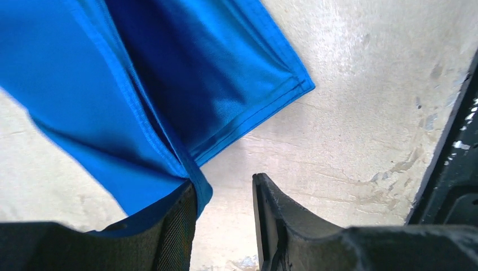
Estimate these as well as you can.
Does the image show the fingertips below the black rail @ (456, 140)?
Yes.
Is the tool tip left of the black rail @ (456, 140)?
Yes.
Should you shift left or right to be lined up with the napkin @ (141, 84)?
Left.
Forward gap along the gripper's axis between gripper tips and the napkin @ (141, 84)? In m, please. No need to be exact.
~0.04 m.
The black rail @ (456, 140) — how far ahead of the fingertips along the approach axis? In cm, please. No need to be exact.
~3 cm.
